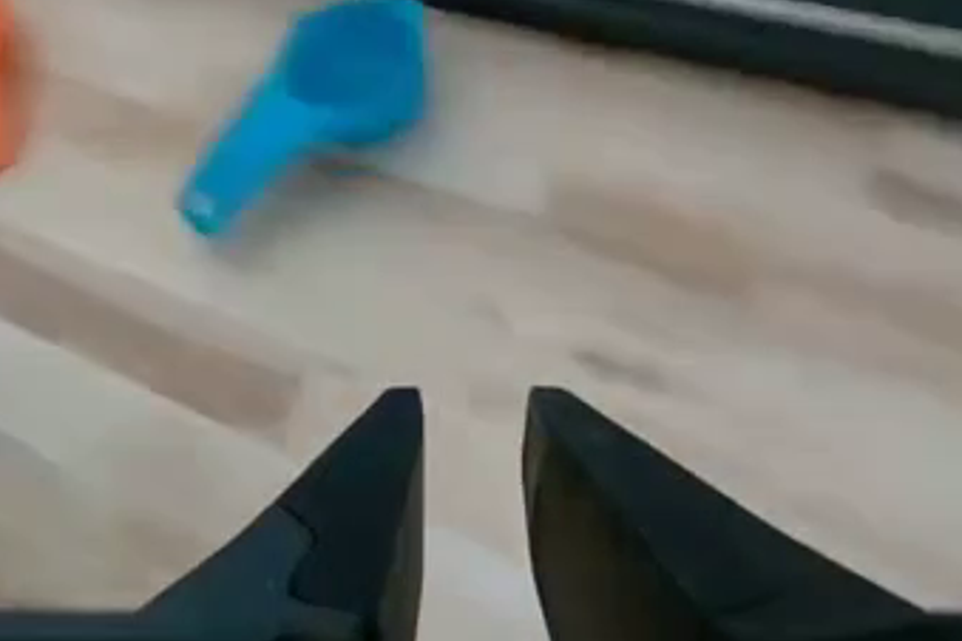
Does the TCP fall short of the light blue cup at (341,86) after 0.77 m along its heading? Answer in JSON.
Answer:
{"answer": false}
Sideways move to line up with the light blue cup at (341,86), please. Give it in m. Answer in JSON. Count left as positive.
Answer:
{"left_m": 0.033}
